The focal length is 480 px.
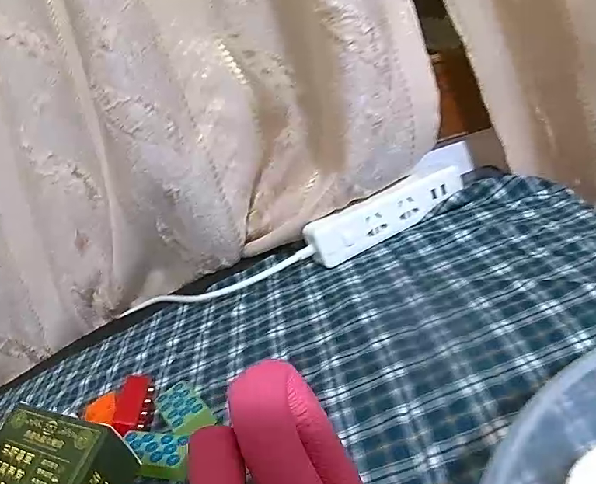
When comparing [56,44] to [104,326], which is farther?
[104,326]

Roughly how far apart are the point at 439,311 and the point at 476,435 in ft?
0.42

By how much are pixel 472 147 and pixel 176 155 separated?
37.6cm

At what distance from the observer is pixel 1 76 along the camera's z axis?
0.49 metres

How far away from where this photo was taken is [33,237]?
55.6cm

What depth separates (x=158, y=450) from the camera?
280mm

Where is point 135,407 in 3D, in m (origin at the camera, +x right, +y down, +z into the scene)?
(-0.121, 0.117, 0.324)

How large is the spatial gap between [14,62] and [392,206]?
476 mm

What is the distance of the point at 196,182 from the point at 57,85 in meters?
0.22

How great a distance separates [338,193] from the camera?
1.545ft

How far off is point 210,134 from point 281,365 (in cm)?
40.8

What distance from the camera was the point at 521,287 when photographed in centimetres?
32.0

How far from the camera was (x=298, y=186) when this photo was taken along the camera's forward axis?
1.827 ft

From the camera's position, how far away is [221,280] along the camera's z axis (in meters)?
0.58

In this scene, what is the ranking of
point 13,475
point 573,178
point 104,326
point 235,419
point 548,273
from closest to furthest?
point 235,419
point 13,475
point 548,273
point 573,178
point 104,326

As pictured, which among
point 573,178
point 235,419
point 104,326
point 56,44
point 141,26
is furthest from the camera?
point 104,326

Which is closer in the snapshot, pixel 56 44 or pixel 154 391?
pixel 154 391

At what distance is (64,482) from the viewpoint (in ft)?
0.47

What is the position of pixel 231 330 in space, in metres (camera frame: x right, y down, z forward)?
(-0.063, 0.082, 0.441)

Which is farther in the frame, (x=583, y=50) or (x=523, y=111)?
(x=523, y=111)

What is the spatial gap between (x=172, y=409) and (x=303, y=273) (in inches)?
8.44

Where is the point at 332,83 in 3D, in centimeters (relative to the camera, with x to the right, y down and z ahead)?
(3.2, -15.4, 44.0)

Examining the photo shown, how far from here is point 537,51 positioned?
0.50 meters
